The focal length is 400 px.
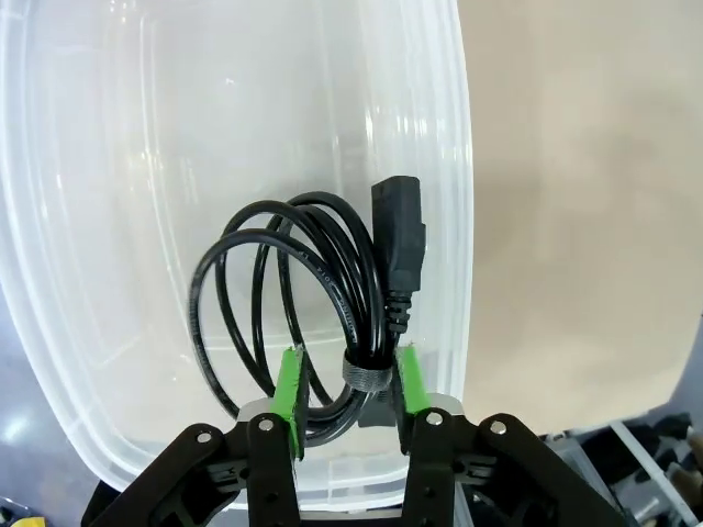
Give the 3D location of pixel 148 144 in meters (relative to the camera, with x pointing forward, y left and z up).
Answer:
(0.224, 0.129, 0.081)

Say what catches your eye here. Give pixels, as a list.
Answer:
- tied cable (398,246)

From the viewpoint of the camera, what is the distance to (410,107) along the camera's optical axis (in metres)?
0.23

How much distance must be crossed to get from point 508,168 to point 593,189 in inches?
2.93

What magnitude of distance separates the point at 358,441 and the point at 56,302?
243 mm

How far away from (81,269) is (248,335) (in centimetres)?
12.1

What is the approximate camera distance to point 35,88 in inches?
5.70

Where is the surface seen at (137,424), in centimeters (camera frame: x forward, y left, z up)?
(21.5, 13.5, -9.7)

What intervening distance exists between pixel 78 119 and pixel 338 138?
16.0cm

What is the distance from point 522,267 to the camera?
0.27m

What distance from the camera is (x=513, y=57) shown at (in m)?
0.22

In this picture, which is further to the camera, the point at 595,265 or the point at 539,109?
the point at 595,265

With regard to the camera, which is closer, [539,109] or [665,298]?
[539,109]

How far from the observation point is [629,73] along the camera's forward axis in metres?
0.22

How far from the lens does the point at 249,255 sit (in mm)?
251

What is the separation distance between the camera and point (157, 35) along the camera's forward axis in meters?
0.20

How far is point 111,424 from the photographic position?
0.20 m

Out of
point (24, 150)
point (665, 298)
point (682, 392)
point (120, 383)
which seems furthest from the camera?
point (682, 392)
